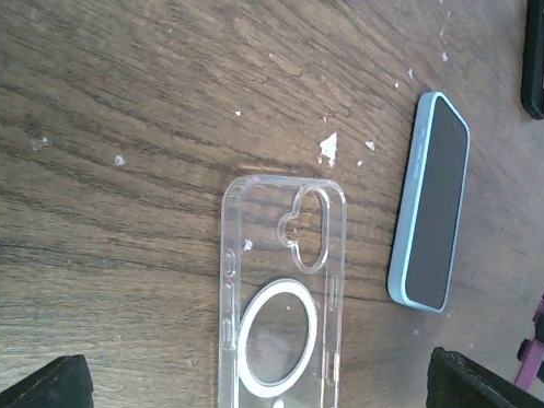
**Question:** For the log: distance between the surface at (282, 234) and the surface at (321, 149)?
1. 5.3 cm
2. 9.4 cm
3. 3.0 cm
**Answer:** 1

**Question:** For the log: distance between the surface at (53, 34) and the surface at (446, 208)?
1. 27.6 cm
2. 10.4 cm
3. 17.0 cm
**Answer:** 1

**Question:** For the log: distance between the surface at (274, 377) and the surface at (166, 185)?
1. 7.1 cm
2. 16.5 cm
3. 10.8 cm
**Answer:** 3

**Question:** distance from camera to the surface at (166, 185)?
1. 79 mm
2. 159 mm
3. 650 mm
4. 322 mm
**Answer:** 2

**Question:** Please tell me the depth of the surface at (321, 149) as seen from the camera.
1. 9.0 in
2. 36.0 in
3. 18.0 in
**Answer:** 1

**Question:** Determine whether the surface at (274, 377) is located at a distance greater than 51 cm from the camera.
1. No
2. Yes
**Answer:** 1

